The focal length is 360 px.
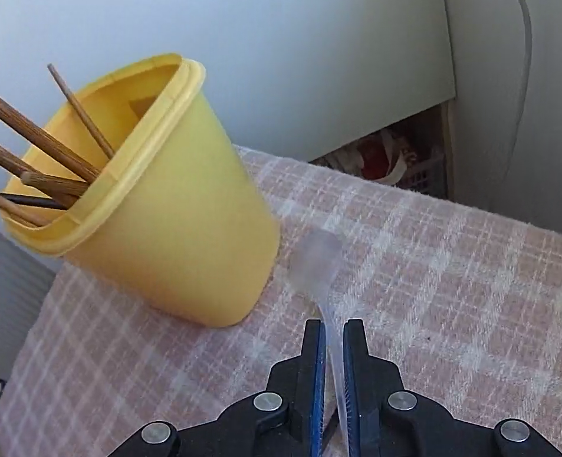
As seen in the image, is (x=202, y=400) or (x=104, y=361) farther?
(x=104, y=361)

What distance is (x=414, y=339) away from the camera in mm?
181

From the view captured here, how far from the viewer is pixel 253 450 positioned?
6.5 cm

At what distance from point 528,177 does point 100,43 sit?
0.484 meters

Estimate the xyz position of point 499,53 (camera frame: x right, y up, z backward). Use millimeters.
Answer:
(214, 182, -289)

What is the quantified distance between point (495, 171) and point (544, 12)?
0.254 metres

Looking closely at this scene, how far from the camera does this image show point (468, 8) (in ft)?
0.989

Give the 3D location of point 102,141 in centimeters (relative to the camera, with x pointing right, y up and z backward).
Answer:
(-12.2, 5.8, -22.0)

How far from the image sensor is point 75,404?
0.251m

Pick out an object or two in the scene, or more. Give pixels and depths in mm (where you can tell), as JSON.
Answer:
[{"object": "yellow cup", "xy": [163, 211], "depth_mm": 155}, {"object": "clear spoon", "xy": [316, 267]}]

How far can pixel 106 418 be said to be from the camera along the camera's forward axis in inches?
9.13

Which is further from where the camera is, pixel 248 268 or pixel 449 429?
pixel 248 268

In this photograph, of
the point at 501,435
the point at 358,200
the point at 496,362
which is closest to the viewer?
the point at 501,435

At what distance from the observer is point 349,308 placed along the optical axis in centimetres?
20.7

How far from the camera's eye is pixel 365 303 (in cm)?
20.4

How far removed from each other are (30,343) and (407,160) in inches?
24.01

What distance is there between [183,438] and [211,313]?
147 mm

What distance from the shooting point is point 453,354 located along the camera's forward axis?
167 mm
